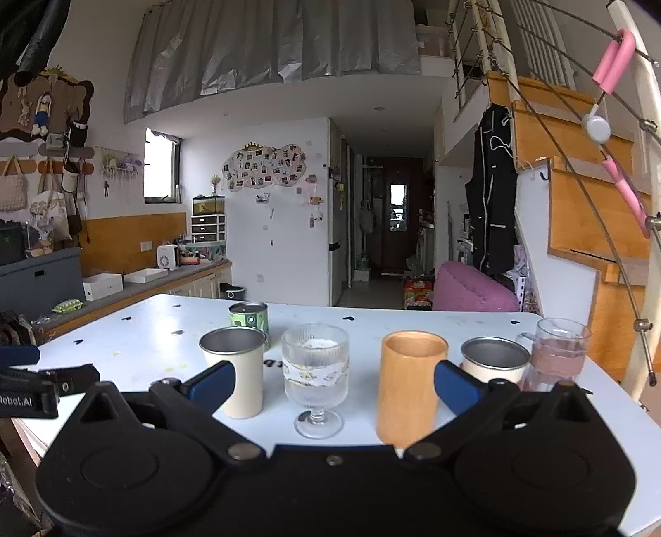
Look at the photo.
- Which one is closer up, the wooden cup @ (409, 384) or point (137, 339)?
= wooden cup @ (409, 384)
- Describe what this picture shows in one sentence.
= A black gripper with blue-tipped jaws faces a white table holding several cups, glasses and a green can, in a home with a counter on the left and wooden stairs on the right.
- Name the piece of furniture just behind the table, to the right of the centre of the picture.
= A pink upholstered seat
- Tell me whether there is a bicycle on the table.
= No, there is no bicycle on the table.
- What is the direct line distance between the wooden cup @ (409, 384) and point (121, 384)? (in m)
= 0.419
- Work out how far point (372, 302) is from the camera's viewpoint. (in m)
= 3.198
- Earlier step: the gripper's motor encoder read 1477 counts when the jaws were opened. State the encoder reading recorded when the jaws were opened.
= The encoder read 1477 counts.
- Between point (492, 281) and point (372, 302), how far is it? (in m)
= 2.261
